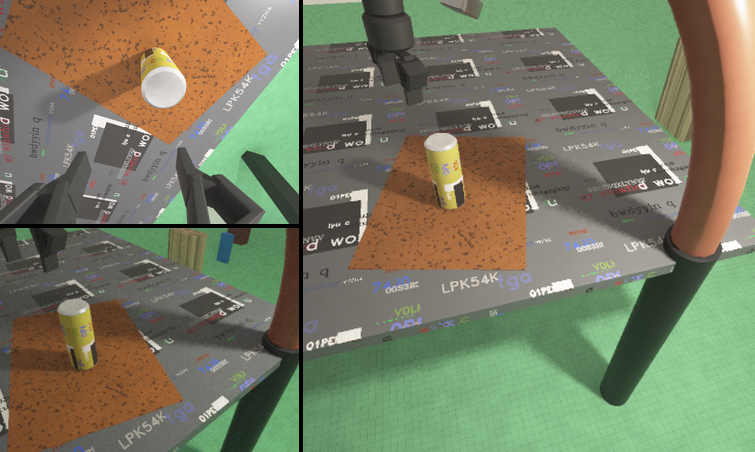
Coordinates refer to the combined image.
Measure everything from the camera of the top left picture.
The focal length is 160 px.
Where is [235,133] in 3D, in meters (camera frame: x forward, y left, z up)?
(1.286, -0.706, -0.178)

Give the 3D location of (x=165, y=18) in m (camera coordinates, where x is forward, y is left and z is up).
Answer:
(0.260, -0.026, 0.154)

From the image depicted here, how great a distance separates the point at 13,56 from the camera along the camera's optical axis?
278mm

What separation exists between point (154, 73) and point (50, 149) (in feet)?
1.20

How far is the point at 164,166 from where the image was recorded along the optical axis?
0.45m

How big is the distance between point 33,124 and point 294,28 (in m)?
0.55

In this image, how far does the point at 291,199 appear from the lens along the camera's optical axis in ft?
3.39

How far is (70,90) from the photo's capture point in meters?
0.32

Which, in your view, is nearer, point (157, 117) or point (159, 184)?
point (157, 117)

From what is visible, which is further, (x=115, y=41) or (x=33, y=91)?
(x=33, y=91)

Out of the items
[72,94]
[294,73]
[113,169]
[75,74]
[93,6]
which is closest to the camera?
[93,6]

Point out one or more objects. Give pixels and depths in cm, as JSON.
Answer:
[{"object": "can", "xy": [161, 80], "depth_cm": 17.4}]

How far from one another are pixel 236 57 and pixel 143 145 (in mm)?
282

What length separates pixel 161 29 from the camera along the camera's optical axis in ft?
0.88

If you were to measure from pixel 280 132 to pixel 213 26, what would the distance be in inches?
57.45

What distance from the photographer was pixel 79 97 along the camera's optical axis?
0.33 meters

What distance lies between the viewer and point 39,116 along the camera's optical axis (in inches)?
13.49

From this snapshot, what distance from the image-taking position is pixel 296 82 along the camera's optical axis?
107.6 centimetres
